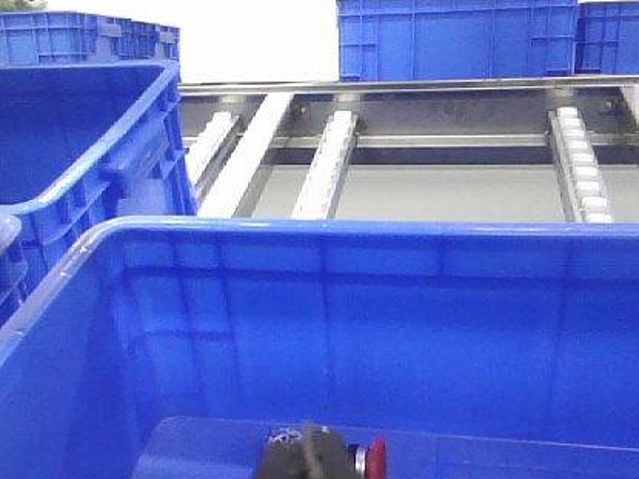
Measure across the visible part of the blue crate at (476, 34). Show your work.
Actual span ~ 41.5 cm
Edges: (340, 40), (574, 31)
Span in the image = sqrt((574 - 340)**2 + (40 - 31)**2) = 234 px
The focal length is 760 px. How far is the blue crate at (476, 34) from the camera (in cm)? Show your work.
Depth = focal length * actual span / span in the image = 760 * 41.5 / 234 = 134.8 cm
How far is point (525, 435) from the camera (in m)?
0.500
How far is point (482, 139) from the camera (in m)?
1.073
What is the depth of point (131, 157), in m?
0.620
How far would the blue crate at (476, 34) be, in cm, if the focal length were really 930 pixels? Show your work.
Depth = focal length * actual span / span in the image = 930 * 41.5 / 234 = 164.9 cm
